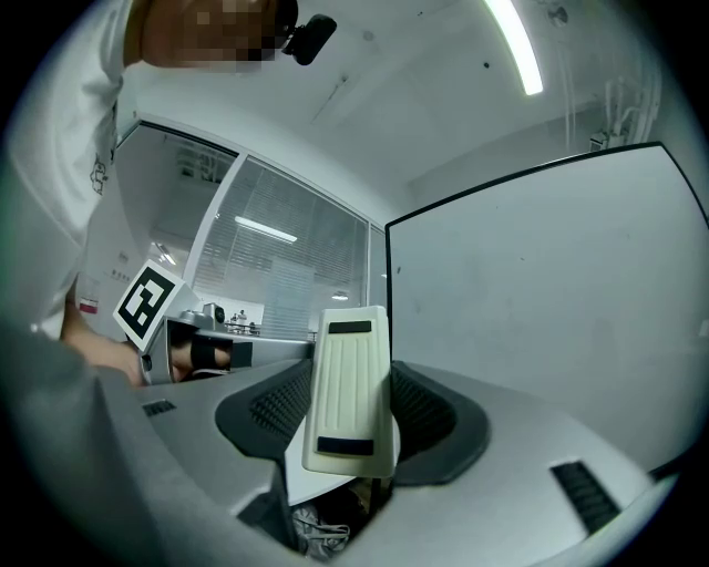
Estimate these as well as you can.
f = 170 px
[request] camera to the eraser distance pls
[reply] approx. 11.1 cm
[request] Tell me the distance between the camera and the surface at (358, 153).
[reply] approx. 181.2 cm
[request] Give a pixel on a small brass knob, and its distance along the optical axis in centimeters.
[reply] not in the image
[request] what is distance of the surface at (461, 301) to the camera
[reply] approx. 41.6 cm
